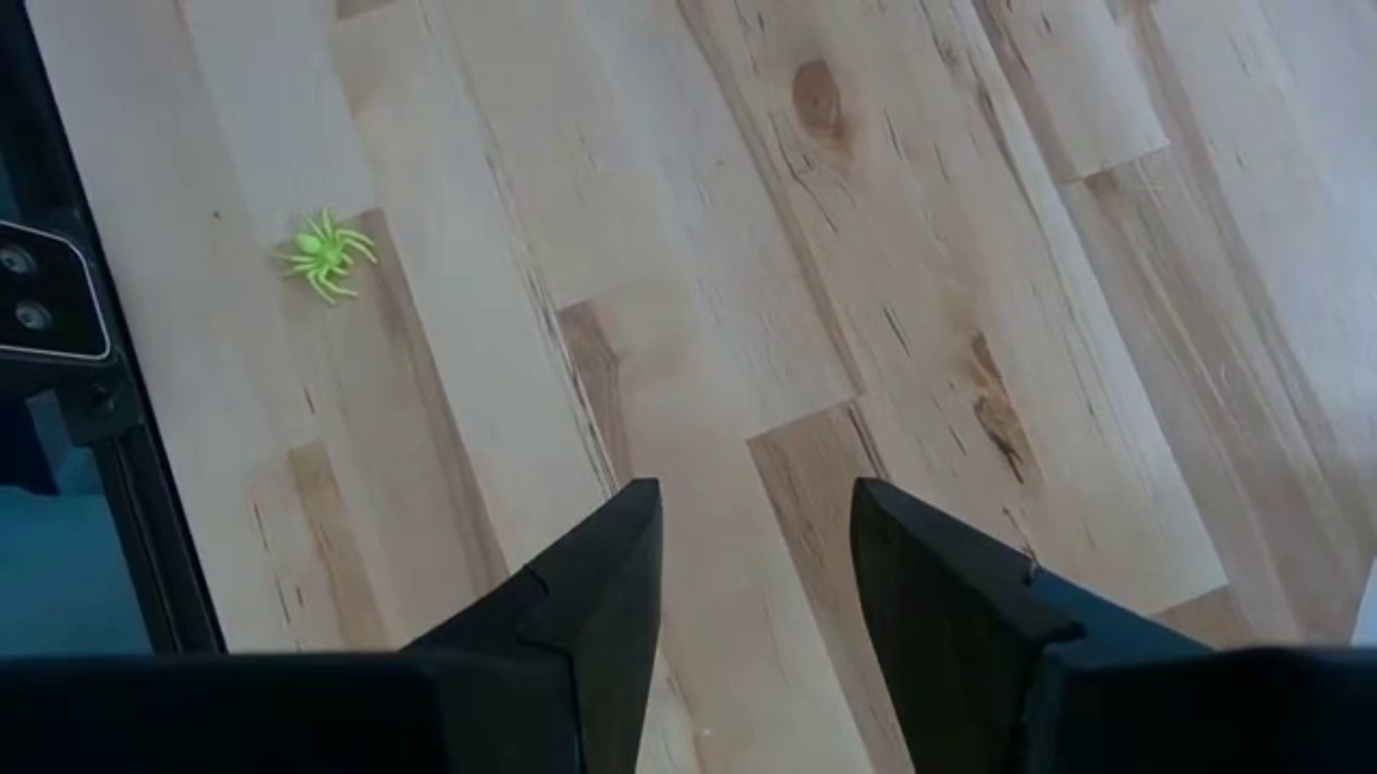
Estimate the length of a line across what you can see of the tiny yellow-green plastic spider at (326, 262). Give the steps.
Real size ≈ 2.2 cm
Edges: (312, 284), (348, 230)
Apparent size = sqrt((348 - 312)^2 + (284 - 230)^2) = 65 px
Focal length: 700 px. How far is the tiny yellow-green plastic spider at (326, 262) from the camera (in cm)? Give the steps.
Depth = focal length * real size / apparent size = 700 * 2.2 / 65 = 23.7 cm
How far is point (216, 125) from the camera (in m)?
0.243
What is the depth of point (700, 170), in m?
0.241
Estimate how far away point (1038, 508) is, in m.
0.231
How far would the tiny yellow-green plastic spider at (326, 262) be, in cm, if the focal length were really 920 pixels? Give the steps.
Depth = focal length * real size / apparent size = 920 * 2.2 / 65 = 31.1 cm
